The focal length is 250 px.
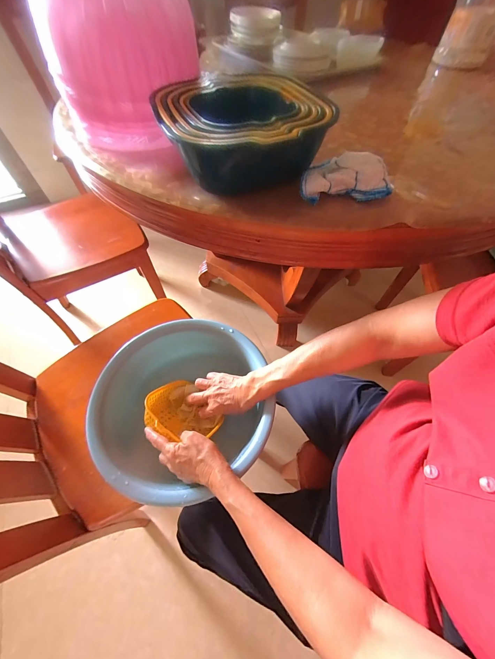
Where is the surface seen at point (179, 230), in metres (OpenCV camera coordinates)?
(-0.113, -0.164, 0.418)

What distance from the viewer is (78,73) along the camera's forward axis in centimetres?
37.4

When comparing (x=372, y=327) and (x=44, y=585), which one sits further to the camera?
(x=44, y=585)

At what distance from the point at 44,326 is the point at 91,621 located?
1.353 m

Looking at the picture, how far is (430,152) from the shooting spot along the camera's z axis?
18.23 inches

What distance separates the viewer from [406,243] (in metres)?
0.368

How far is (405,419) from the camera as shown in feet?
1.047

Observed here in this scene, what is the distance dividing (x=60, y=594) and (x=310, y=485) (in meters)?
0.791

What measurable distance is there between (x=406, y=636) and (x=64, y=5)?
760 millimetres

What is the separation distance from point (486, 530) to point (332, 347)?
0.224 metres

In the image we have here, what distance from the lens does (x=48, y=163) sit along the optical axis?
1.687 m

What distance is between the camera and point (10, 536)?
0.344 metres

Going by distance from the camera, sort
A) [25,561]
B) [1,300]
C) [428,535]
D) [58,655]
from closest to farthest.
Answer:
[428,535] < [25,561] < [58,655] < [1,300]

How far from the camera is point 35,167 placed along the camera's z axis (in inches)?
66.16

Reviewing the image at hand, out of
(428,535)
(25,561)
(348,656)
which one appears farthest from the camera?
(25,561)

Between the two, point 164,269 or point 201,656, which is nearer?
point 201,656

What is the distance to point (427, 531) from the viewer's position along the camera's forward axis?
8.98 inches

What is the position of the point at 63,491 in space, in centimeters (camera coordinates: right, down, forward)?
(-34.4, 30.3, 47.7)

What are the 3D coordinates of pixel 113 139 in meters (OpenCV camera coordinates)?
(-0.240, -0.340, 0.450)

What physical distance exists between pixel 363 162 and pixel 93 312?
1492mm

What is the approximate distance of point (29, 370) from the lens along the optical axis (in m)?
1.440

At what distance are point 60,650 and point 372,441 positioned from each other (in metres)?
0.994

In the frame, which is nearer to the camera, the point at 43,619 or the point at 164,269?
the point at 43,619
